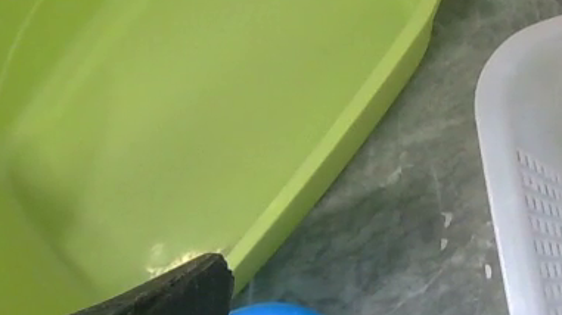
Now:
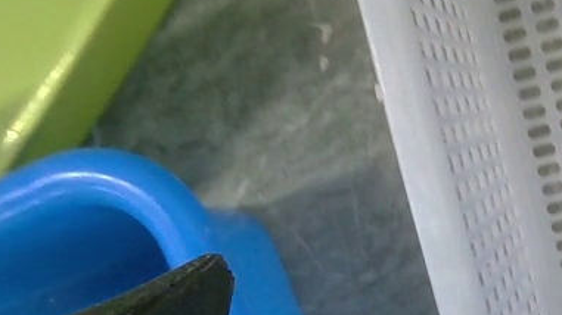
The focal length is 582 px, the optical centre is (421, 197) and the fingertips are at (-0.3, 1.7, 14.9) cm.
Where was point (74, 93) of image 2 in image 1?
[254, 254]
